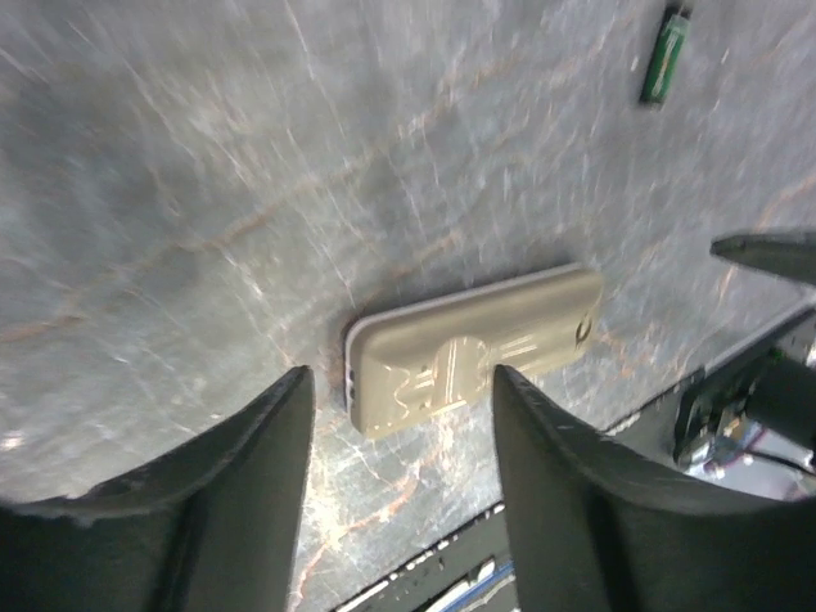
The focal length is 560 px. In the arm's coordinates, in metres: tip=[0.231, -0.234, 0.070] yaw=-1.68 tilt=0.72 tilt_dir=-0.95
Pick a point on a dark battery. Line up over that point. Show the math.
Dark battery: at (670, 32)
Spot straight below the gripper: (308, 305)
Gap right in the picture ~ 0.171 m
Gap up in the picture ~ 0.088 m
Picture right, in the arm's axes = (cos(yaw), sin(yaw)) = (cos(-1.68), sin(-1.68)) = (-0.109, -0.994)
Picture up, in the arm's axes = (-sin(yaw), cos(yaw)) = (0.994, -0.109)
Move = gap right * picture right + gap up * picture up = 0.171 * (-0.109, -0.994) + 0.088 * (0.994, -0.109) = (0.069, -0.180) m
Target = tip + move = (0.231, -0.234) + (0.069, -0.180) = (0.300, -0.414) m
Length of the move = sqrt(0.069**2 + (-0.180)**2) = 0.193 m
Lined up to begin with (within 0.02 m)? 0.193 >= 0.02, so no
